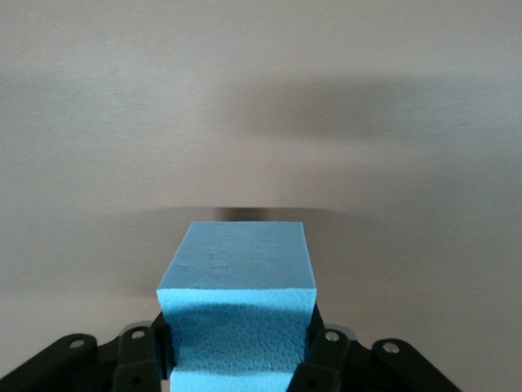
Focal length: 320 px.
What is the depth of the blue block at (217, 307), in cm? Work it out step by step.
True size ≈ 5.9 cm
Opposite edges: (161, 307), (313, 307)
Apparent size = 313 - 161 = 152 px
Distance from the camera = focal length × true size / apparent size = 320 × 5.9 / 152 = 12.4 cm
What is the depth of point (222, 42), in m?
0.168
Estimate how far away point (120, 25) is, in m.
0.167
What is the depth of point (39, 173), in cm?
19.0
